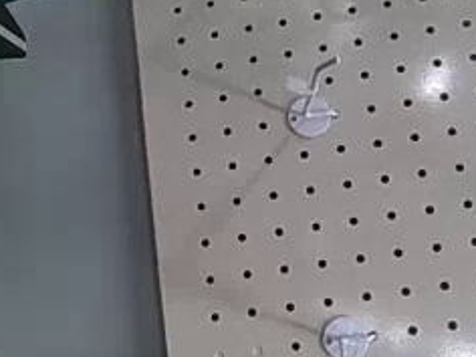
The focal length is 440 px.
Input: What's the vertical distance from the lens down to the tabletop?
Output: It's 36.7cm up.
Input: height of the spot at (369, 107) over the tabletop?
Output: Its height is 2.5cm.
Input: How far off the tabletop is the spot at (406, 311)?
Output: It's 2.8cm up.
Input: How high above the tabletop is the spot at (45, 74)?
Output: It's 0.0cm up.
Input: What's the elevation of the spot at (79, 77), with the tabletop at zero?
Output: Its height is 0.0cm.
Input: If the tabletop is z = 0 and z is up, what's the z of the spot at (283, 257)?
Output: It's 2.8cm up.
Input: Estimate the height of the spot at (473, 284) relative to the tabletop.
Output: It's 2.7cm up.
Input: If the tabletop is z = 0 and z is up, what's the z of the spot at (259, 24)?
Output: Its height is 2.7cm.
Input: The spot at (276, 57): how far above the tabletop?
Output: It's 2.7cm up.
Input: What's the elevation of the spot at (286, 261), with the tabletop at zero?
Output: Its height is 2.8cm.
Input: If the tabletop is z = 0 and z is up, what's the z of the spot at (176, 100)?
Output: It's 2.8cm up.
